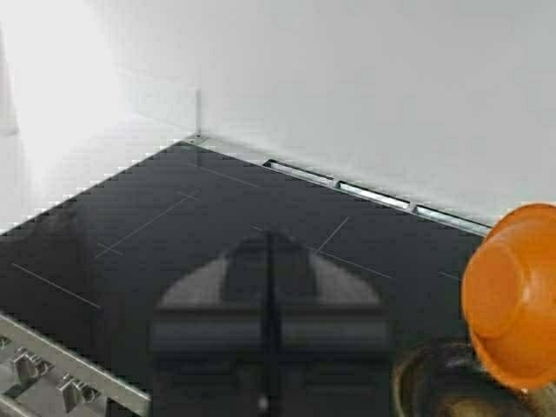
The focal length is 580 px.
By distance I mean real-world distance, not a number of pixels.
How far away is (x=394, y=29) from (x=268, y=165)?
1.049 feet

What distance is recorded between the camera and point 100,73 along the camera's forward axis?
3.749 ft

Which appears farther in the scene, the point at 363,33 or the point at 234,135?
the point at 234,135

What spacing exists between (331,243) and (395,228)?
0.403 feet

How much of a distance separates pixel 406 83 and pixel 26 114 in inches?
29.34

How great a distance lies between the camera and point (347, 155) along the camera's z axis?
3.319ft

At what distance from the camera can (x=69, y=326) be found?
2.188 feet

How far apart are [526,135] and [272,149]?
429 mm

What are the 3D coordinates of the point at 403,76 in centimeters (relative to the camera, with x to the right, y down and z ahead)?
(19.4, -23.5, 90.7)

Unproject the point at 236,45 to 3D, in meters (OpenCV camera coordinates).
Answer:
(-0.073, -0.313, 0.999)

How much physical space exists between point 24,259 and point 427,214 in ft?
2.042

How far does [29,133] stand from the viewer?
1.084 m

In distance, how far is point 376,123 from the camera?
96.2 cm

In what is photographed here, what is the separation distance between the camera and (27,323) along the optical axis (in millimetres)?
666

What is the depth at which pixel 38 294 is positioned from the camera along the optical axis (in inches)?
27.81

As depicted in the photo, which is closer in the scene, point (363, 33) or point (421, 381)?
point (421, 381)

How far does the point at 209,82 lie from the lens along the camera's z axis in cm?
105.5

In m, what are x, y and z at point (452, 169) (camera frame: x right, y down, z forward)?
(0.281, -0.094, 0.946)

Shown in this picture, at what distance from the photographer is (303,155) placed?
1047mm

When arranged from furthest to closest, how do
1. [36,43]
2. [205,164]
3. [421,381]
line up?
[36,43] > [205,164] > [421,381]

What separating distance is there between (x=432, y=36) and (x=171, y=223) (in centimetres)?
47.4

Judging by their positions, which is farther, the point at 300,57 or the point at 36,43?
the point at 36,43

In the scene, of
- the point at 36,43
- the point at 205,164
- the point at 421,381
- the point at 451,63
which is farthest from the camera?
the point at 36,43
